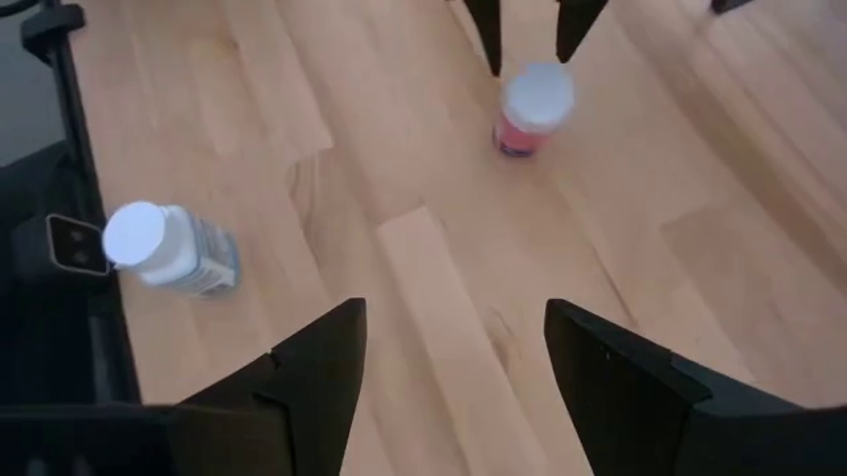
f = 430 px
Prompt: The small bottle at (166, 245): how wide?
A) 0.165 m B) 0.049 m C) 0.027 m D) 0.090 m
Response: B)

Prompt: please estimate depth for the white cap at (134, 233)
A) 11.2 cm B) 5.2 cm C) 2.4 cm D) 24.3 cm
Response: D)

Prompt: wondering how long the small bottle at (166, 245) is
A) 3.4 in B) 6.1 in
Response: A)

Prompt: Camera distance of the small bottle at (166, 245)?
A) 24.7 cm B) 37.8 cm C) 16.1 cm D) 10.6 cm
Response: A)

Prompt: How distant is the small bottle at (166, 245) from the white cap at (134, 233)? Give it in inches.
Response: 0.7 in

